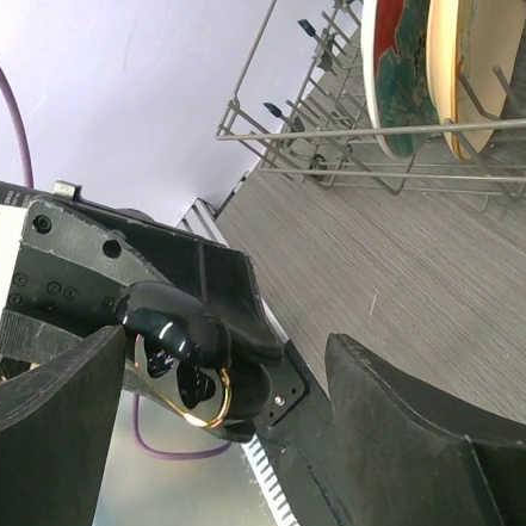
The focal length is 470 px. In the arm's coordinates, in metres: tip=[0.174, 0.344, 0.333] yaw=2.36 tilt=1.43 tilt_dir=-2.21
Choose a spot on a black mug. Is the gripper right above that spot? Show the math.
Black mug: pixel (195, 364)
Going straight down, the gripper lands at: (228, 343)
Gap right in the picture ≈ -0.009 m
Gap up in the picture ≈ -0.006 m
Picture right, in the arm's axes = (cos(yaw), sin(yaw)) = (cos(2.36), sin(2.36)) = (-0.710, 0.704)
Picture up, in the arm's axes = (-sin(yaw), cos(yaw)) = (-0.704, -0.710)
Move = gap right × picture right + gap up × picture up = -0.009 × (-0.710, 0.704) + (-0.006) × (-0.704, -0.710) = (0.011, -0.002) m
Target = tip + move = (0.174, 0.344) + (0.011, -0.002) = (0.185, 0.342) m
Distance to move = √(0.011² + (-0.002)²) = 0.011 m
Lined up (within 0.02 m)? 0.011 < 0.02, so yes
